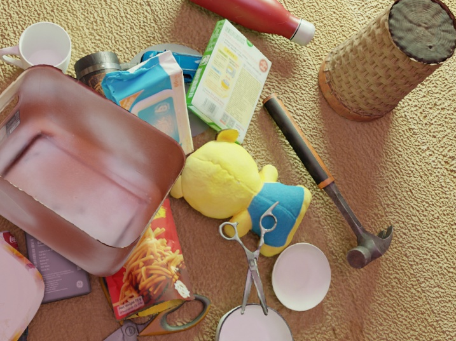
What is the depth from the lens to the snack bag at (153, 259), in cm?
88.4
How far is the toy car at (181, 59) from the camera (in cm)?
98.4
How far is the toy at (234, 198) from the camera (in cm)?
92.7
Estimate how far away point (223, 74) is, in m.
0.967
